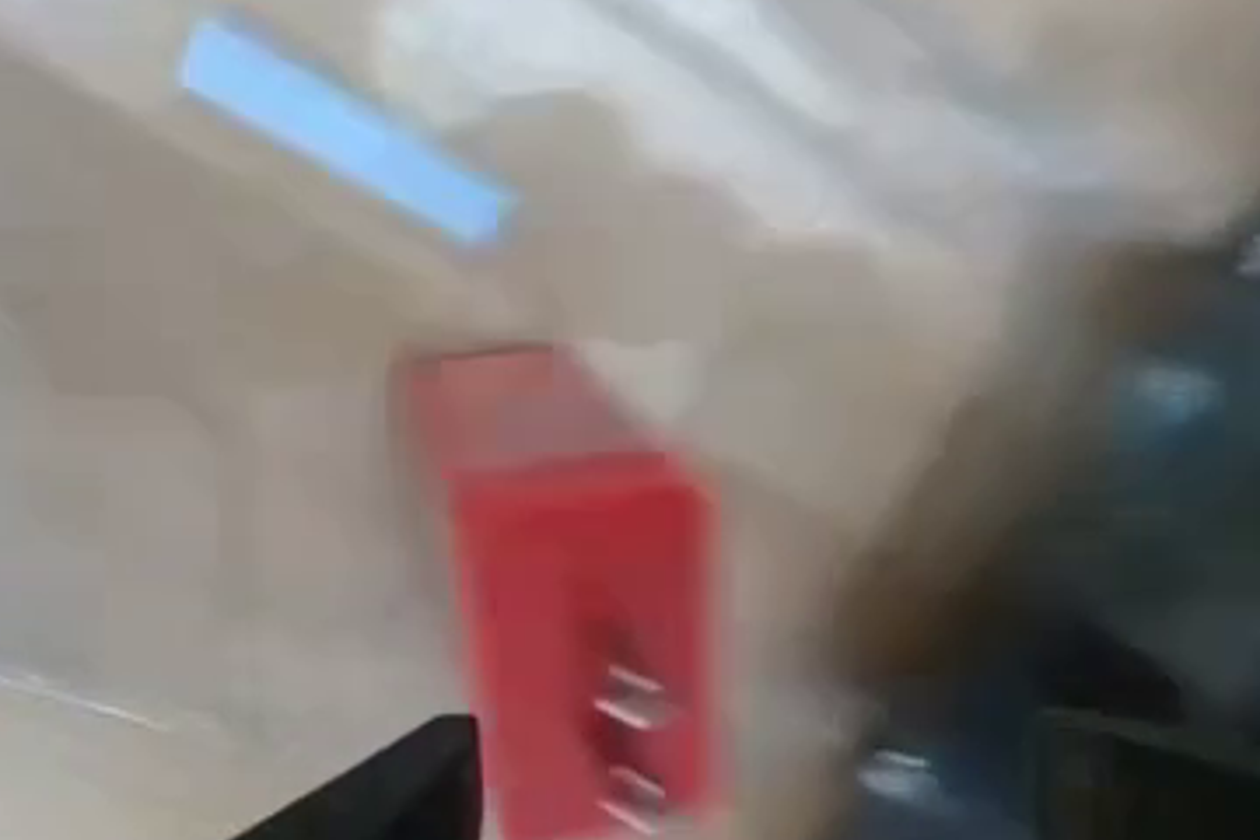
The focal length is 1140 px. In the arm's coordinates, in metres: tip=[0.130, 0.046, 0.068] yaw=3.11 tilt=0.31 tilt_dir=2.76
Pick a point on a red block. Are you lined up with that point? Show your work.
Red block: at (572, 642)
Where the gripper would land: (682, 631)
Gap right in the image ≈ -0.013 m
Gap up in the image ≈ 0.001 m
Image right, in the arm's axes = (cos(yaw), sin(yaw)) = (cos(3.11), sin(3.11)) = (-1.000, 0.032)
Image up, in the arm's axes = (-sin(yaw), cos(yaw)) = (-0.032, -1.000)
Move = gap right × image right + gap up × image up = -0.013 × (-1.000, 0.032) + 0.001 × (-0.032, -1.000) = (0.013, -0.001) m
Goal = tip + move = (0.130, 0.046) + (0.013, -0.001) = (0.143, 0.045) m
Distance to move = √(0.013² + (-0.001)²) = 0.013 m
Lined up (within 0.02 m)? 0.013 < 0.02, so yes
